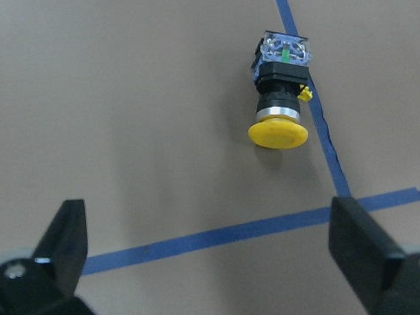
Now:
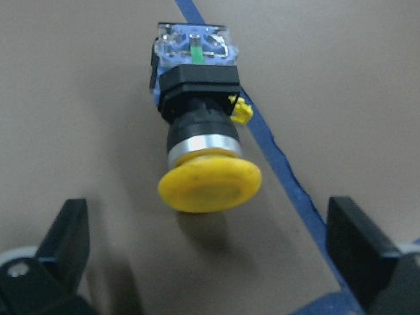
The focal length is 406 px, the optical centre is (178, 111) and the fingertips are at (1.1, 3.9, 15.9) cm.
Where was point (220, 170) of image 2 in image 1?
[285, 128]
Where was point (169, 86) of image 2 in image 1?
[265, 73]
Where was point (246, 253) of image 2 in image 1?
[289, 175]
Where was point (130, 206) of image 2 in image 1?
[230, 137]
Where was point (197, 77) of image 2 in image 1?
[283, 71]
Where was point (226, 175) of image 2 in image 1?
[288, 131]
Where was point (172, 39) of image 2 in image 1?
[272, 42]
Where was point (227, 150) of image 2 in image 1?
[291, 117]
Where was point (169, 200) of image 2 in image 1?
[253, 138]
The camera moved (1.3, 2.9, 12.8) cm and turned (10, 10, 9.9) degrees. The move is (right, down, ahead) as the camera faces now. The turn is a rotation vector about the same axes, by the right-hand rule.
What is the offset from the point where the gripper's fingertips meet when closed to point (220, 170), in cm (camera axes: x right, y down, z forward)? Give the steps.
Match in image 1: (285, 128)
Lens distortion: small
With the camera's turn undone = (285, 128) rotated by (-10, -10, -9.9) degrees = (221, 186)
Shift in y = 186 - 170 = 16 px
Pixels from centre = 186 - 111 = 75 px
Depth = (focal length * move down - pixels from centre * move ahead) / shift = (406 * 2.9 - 75 * 12.8) / 16 = (1177.4 - 960) / 16 = 217.4 / 16 = 13.6 cm
Right of the camera = (x - centre x) * depth / focal length = (220 - 178) * 13.6 / 406 = 1.4 cm
Down from the camera = (y - centre y) * depth / focal length = (170 - 111) * 13.6 / 406 = 2.0 cm
From the fingertips = (right, down, depth) - fingertips = (1.4, 2.0, 13.6) - (1.1, 3.9, 15.9) = (0.3, -1.9, -2.3) cm
Between the fingers? no
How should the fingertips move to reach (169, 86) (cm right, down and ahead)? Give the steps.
Match in image 1: (265, 73)
Lens distortion: small
With the camera's turn undone = (265, 73) rotated by (-10, -10, -9.9) degrees = (191, 136)
Shift in y = 136 - 86 = 50 px
Pixels from centre = 136 - 111 = 25 px
Depth = (focal length * move down - pixels from centre * move ahead) / shift = (406 * 2.9 - 25 * 12.8) / 50 = (1177.4 - 320) / 50 = 857.4 / 50 = 17.1 cm
Right of the camera = (x - centre x) * depth / focal length = (169 - 178) * 17.1 / 406 = -0.4 cm
Down from the camera = (y - centre y) * depth / focal length = (86 - 111) * 17.1 / 406 = -1.1 cm
From the fingertips = (right, down, depth) - fingertips = (-0.4, -1.1, 17.1) - (1.1, 3.9, 15.9) = (-1.5, -5.0, 1.2) cm
Between the fingers? no
